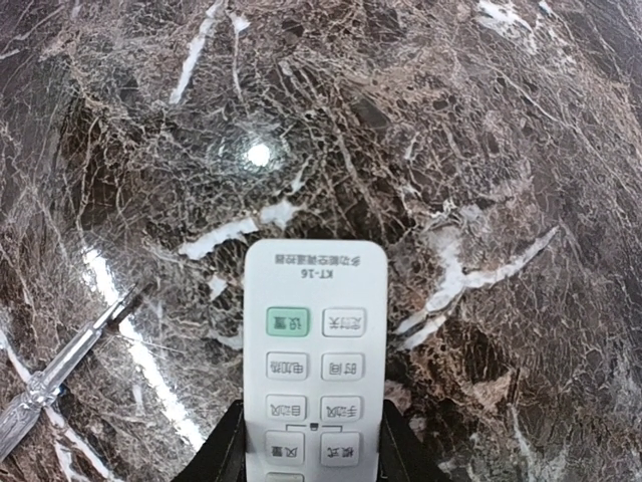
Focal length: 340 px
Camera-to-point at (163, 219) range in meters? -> 0.11
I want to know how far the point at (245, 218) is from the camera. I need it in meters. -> 0.10
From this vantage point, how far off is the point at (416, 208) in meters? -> 0.10
